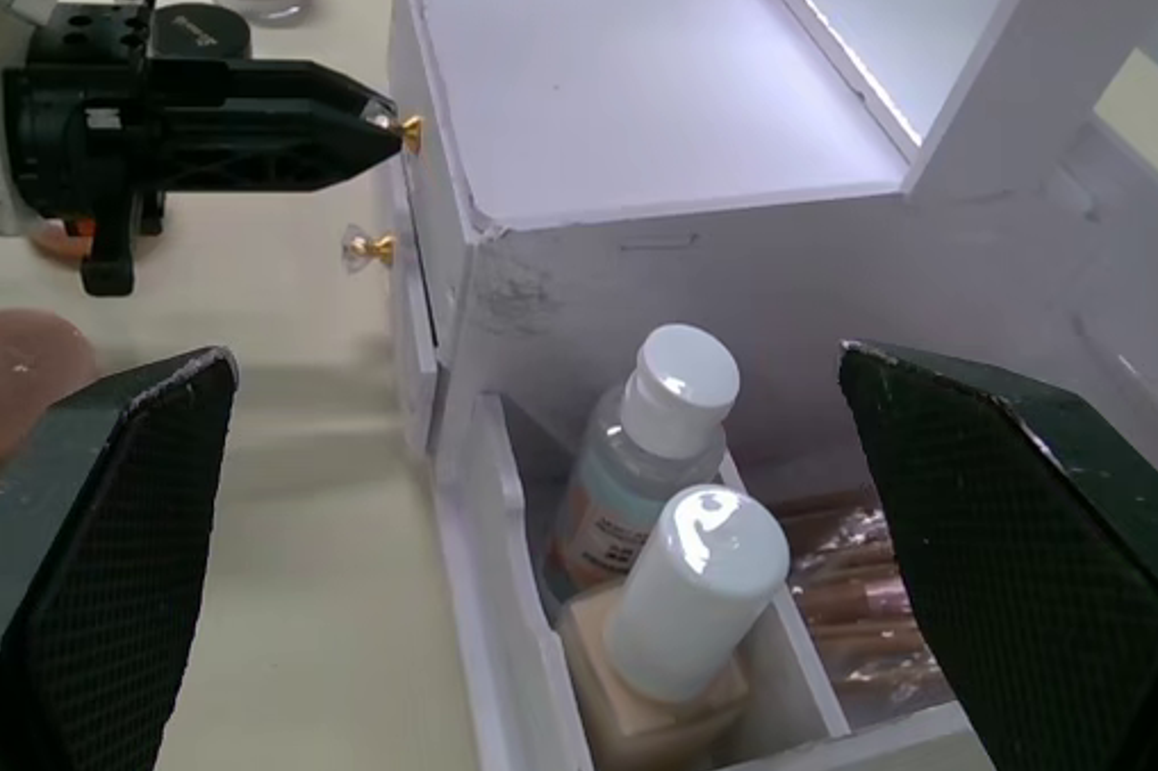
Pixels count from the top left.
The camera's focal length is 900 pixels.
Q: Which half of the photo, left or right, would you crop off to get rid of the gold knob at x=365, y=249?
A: Left.
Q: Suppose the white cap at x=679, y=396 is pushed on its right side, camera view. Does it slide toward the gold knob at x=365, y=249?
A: Yes.
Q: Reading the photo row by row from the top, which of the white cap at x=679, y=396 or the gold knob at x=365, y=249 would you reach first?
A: The gold knob.
